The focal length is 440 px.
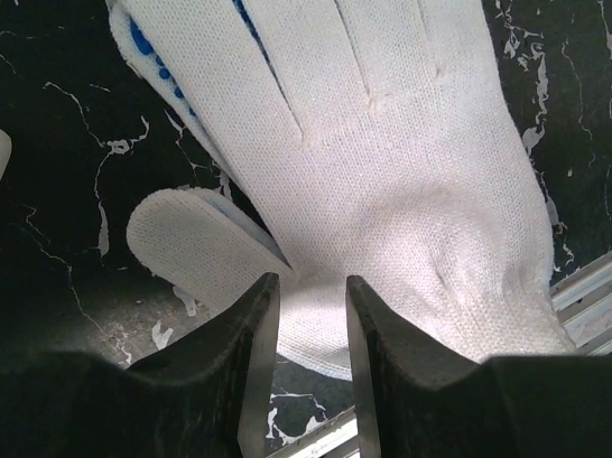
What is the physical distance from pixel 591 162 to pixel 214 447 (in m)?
0.217

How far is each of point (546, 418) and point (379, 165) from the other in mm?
132

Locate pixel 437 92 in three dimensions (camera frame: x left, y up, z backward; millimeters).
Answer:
(-47, 49, -156)

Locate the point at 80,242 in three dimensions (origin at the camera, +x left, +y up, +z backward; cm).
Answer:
(7.9, -0.5, -15.4)

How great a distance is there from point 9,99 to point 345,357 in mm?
145

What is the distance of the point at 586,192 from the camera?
0.688 ft

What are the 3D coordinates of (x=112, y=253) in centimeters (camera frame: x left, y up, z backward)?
(6.9, -0.9, -15.8)

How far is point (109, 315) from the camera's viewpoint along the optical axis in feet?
0.535

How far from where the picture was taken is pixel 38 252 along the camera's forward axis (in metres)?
0.151

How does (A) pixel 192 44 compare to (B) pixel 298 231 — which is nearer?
(A) pixel 192 44

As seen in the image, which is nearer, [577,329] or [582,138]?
[582,138]

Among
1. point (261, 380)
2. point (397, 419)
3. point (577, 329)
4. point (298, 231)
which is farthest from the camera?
point (577, 329)

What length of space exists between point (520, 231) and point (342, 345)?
0.081m

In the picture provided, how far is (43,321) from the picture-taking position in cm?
15.7

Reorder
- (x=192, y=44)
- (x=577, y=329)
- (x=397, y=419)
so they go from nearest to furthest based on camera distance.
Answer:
1. (x=397, y=419)
2. (x=192, y=44)
3. (x=577, y=329)

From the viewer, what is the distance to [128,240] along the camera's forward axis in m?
0.152

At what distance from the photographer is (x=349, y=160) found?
0.155 metres

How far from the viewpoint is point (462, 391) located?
0.040 meters

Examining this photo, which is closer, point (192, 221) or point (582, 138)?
point (192, 221)

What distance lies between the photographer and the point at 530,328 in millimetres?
159

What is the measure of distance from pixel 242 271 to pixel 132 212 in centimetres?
4.4

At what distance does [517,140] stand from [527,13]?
2.15 inches

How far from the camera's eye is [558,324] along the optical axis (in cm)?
16.2
